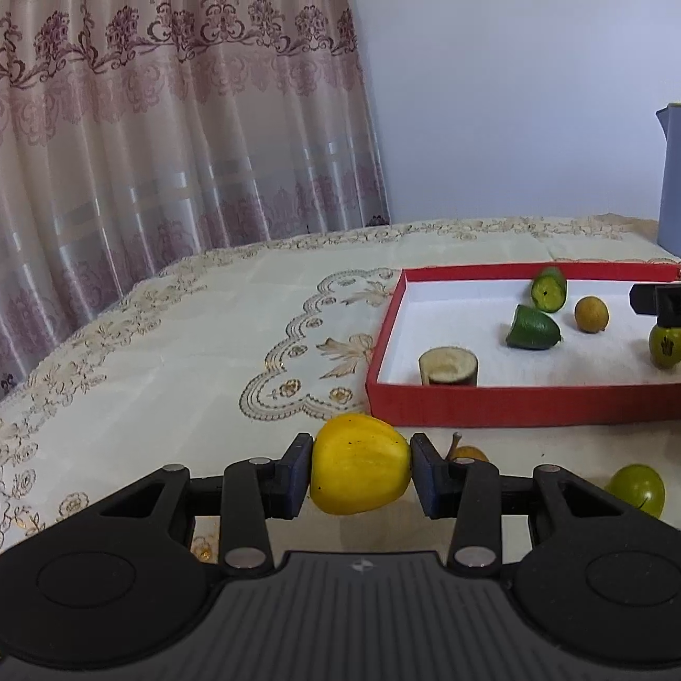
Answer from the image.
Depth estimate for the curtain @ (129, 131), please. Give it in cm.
69.8 cm

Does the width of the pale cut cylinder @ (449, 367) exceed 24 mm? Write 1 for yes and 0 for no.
1

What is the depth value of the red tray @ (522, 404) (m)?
0.208 m

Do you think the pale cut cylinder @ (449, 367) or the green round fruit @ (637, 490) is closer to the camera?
the green round fruit

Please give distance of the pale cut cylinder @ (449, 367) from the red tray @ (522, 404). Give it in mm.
49 mm

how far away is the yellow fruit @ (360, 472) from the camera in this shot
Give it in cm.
12.9 cm

